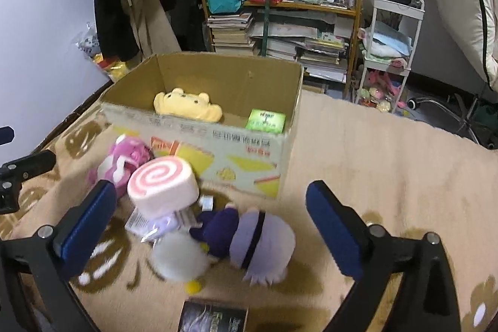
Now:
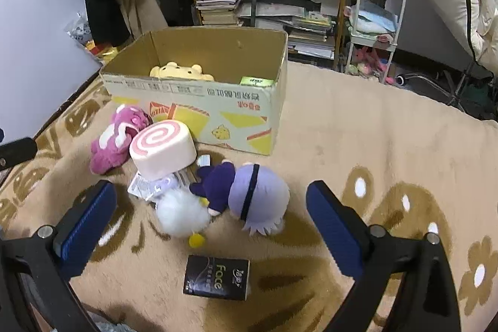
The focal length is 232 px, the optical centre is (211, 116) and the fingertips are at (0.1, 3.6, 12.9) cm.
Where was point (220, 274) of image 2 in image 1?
[216, 321]
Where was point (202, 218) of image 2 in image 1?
[202, 264]
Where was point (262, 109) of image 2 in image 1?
[273, 155]
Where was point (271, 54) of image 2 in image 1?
[284, 86]
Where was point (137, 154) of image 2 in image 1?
[135, 193]
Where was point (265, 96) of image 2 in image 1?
[277, 144]
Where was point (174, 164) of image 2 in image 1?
[175, 204]
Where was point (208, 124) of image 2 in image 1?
[213, 165]
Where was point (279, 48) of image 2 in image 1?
[294, 84]
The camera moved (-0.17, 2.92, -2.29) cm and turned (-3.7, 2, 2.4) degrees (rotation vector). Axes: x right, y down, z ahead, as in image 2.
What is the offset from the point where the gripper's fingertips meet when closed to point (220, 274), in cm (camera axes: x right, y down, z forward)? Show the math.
In image 1: (216, 321)
Lens distortion: too large to triangulate
Depth by eye ~ 19.3 cm
Right of the camera ~ 0.9 cm
Down from the camera ~ 15.9 cm
Offset = (right, down, depth) - fingertips = (0.9, 15.9, 19.3) - (0.1, 3.6, 12.9) = (0.8, 12.3, 6.4) cm
Would closing now pinch that exact spot? no
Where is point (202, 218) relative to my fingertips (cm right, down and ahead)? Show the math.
In image 1: (202, 264)
Lens distortion: too large to triangulate
Depth by eye ~ 23.3 cm
Right of the camera ~ -0.9 cm
Down from the camera ~ 11.0 cm
Offset = (right, down, depth) - fingertips = (-0.9, 11.0, 23.3) - (0.1, 3.6, 12.9) = (-1.0, 7.4, 10.4) cm
Would closing now pinch that exact spot? no
